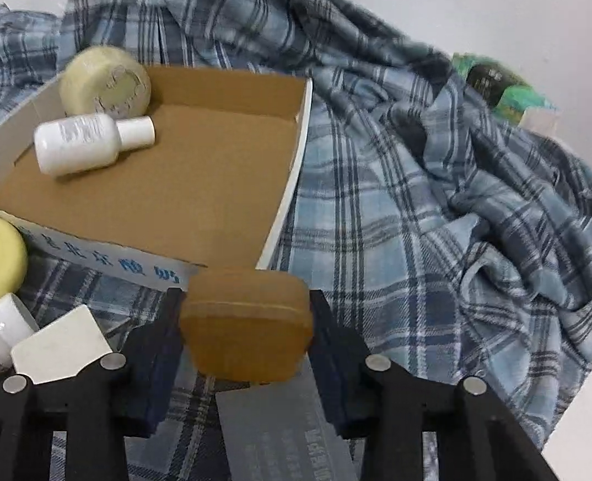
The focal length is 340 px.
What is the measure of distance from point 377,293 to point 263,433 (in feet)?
0.31

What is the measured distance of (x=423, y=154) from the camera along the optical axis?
24.7 centimetres

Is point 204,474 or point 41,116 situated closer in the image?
point 204,474

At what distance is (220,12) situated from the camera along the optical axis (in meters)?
0.25

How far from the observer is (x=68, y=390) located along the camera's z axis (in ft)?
0.21

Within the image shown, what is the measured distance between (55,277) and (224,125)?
176 millimetres

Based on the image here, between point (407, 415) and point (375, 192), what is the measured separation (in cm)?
16.9

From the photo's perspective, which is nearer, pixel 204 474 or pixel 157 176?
pixel 204 474

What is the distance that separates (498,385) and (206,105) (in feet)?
0.98

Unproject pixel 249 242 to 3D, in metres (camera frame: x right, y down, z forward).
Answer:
(-0.027, 0.001, 0.196)

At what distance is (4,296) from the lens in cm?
11.9

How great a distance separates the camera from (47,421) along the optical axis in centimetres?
5.6

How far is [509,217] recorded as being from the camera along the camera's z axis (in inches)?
7.00

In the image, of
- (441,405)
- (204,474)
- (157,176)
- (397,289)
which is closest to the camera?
(441,405)

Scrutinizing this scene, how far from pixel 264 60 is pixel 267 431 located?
0.31m

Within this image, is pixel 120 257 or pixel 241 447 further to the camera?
pixel 120 257

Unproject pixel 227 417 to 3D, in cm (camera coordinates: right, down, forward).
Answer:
(-2.4, 7.0, 11.8)

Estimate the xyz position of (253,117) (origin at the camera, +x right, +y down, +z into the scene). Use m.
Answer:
(-0.034, -0.104, 0.272)

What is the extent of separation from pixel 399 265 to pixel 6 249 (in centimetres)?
21.4

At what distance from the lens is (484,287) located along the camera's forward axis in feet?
0.58

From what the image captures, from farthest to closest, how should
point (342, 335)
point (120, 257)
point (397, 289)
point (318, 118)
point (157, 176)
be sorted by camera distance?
point (318, 118), point (157, 176), point (397, 289), point (120, 257), point (342, 335)

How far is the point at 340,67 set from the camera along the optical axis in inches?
11.20

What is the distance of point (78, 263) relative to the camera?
0.17 m
